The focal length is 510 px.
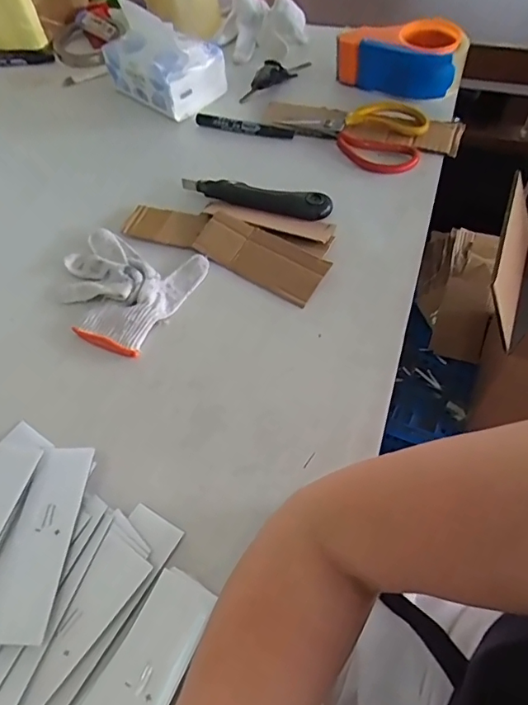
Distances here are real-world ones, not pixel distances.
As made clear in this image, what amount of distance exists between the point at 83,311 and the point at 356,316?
26.4 cm

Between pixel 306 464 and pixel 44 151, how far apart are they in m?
0.560

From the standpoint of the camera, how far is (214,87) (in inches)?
26.70

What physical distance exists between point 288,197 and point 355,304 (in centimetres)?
15.8

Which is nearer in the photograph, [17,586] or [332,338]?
[17,586]

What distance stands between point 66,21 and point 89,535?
81.9cm

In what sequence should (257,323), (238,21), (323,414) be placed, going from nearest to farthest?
(323,414) → (257,323) → (238,21)

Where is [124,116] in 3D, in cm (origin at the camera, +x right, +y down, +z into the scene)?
(-18.6, -31.5, 68.7)

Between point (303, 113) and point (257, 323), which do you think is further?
point (303, 113)

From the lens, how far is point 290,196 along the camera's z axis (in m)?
0.560

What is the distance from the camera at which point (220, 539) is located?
14.69 inches

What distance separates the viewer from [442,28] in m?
0.645

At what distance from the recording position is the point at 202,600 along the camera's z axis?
0.338 m

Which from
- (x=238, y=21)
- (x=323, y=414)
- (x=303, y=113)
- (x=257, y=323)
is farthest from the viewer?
(x=238, y=21)

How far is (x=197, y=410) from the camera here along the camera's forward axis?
0.439 m

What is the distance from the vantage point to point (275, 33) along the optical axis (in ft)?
2.393

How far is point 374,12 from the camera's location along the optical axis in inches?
31.92

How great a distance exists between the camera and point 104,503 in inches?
15.36

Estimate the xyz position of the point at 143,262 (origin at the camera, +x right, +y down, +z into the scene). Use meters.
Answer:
(-0.124, -0.093, 0.528)

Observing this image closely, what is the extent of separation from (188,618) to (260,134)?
0.552 m

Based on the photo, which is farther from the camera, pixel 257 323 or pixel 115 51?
pixel 115 51

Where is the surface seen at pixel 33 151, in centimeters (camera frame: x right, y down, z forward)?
(-30.9, -26.9, 68.8)

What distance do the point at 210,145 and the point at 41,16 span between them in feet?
1.228
